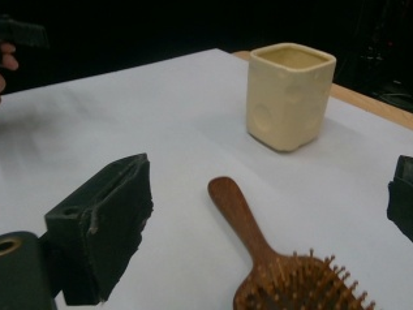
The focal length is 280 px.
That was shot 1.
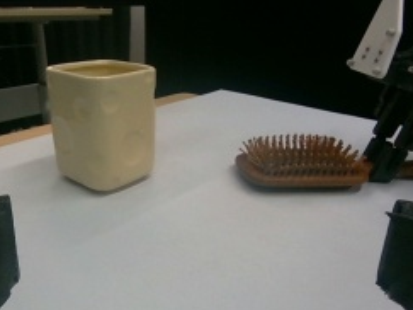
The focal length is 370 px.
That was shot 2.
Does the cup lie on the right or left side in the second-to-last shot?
Right.
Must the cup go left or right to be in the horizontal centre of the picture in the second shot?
Right.
